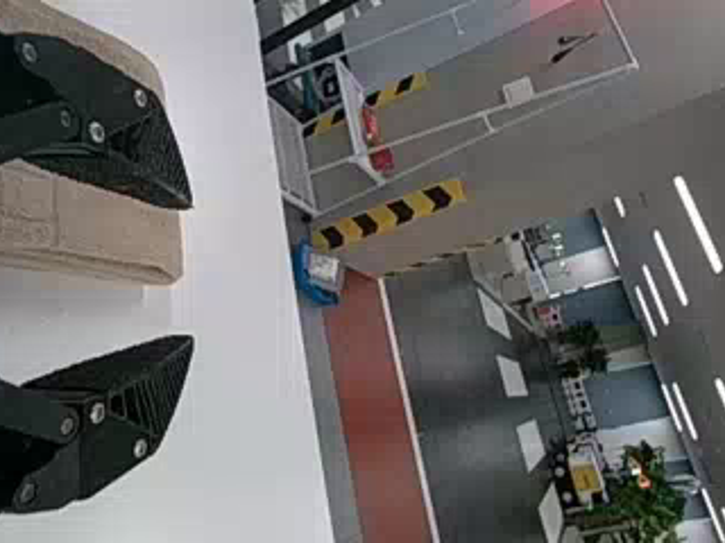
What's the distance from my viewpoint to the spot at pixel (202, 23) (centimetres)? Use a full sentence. The spot at pixel (202, 23) has a depth from the camera of 58.0 cm.
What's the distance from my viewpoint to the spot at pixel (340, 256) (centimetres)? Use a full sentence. The spot at pixel (340, 256) has a depth from the camera of 269.6 cm.
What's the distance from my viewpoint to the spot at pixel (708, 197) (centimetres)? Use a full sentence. The spot at pixel (708, 197) has a depth from the camera of 517.6 cm.
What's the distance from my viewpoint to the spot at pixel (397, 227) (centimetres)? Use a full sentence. The spot at pixel (397, 227) has a depth from the camera of 240.3 cm.
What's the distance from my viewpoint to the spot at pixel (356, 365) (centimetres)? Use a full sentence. The spot at pixel (356, 365) has a depth from the camera of 263.7 cm.
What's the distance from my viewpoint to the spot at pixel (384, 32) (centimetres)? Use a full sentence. The spot at pixel (384, 32) has a depth from the camera of 264.9 cm.
